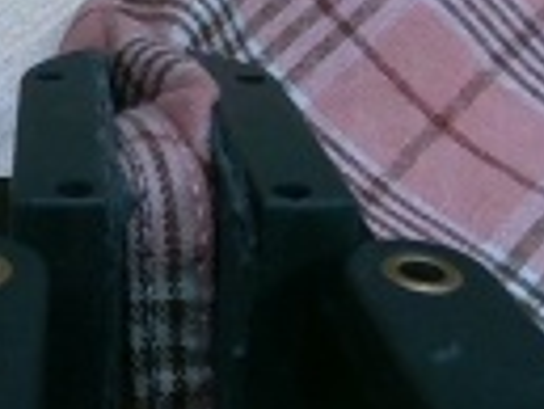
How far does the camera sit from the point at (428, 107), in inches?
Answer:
Maybe 4.3 inches.
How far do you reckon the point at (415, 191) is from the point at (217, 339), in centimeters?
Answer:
Roughly 3.2 centimeters in a straight line.
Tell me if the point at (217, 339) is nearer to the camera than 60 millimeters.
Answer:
no
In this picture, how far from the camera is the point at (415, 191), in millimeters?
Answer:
Approximately 106 millimeters.
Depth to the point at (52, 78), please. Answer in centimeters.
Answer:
It's about 9.0 centimeters away.
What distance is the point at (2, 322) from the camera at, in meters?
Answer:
Looks like 0.065 meters.
